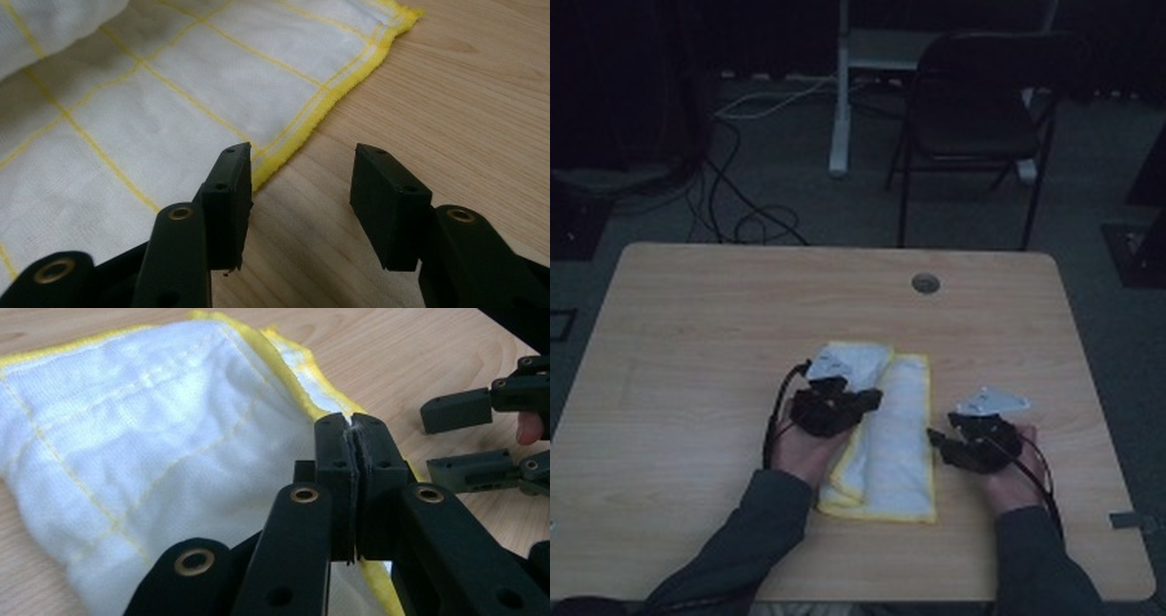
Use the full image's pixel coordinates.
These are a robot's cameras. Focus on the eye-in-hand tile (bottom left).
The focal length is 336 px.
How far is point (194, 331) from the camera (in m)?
0.194
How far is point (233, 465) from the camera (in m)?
0.158
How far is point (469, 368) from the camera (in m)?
0.294
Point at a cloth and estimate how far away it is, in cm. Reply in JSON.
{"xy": [142, 424], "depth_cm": 15.8}
